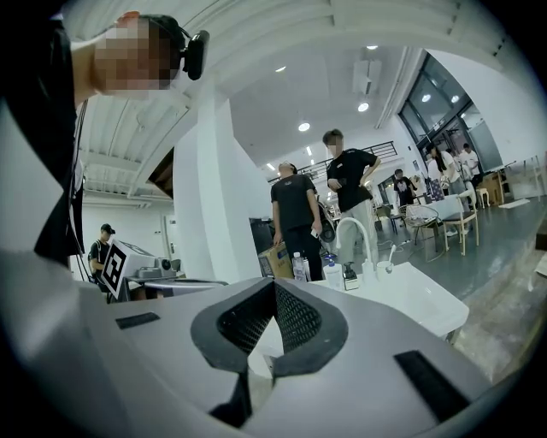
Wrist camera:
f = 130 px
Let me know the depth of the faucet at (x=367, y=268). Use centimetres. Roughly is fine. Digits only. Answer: 53
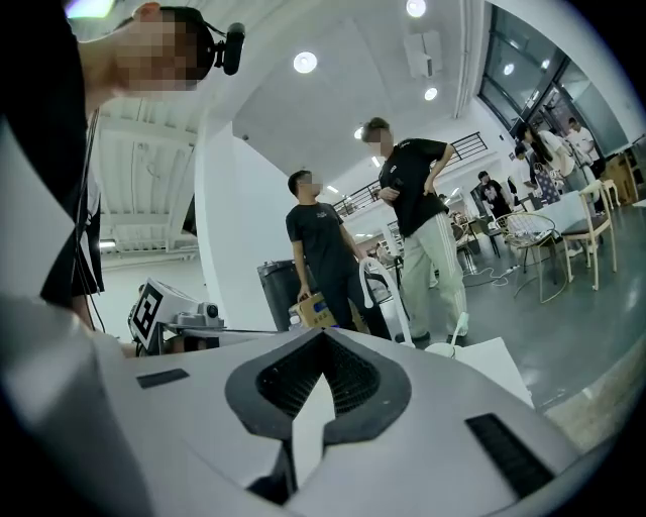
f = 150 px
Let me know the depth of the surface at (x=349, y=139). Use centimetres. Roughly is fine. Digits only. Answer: 498
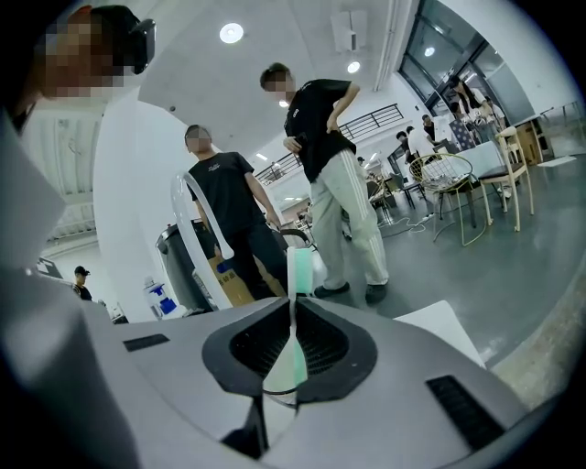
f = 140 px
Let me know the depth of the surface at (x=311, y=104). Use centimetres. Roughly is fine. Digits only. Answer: 69
